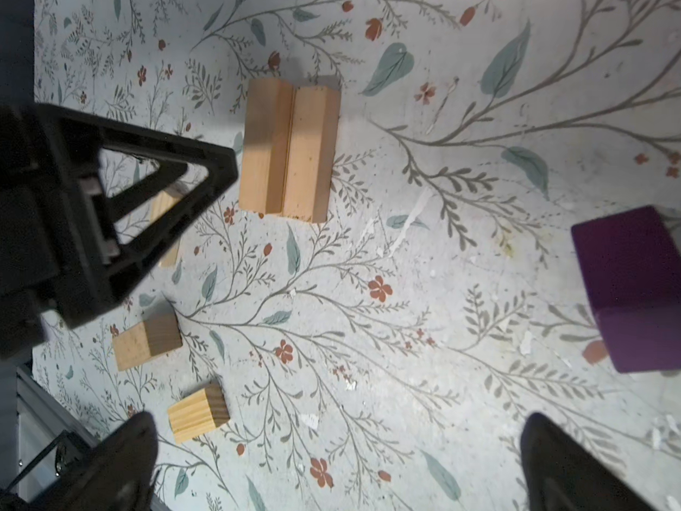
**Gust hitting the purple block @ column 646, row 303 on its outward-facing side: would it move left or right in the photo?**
Left

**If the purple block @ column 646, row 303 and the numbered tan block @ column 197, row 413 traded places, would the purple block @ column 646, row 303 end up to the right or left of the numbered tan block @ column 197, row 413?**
Left

